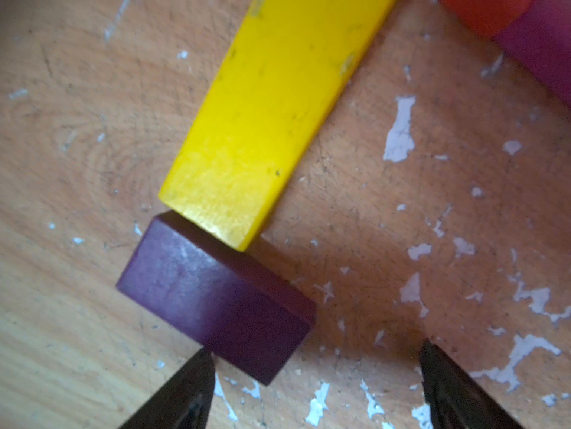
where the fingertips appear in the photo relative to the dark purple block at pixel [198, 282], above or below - below
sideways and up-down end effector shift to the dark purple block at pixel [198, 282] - left 1.5 in, up 1.4 in
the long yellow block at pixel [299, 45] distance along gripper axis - 0.6 in
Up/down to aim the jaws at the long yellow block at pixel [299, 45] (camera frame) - up
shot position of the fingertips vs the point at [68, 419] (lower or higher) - higher
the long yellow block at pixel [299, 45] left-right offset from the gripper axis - left 0.2 in
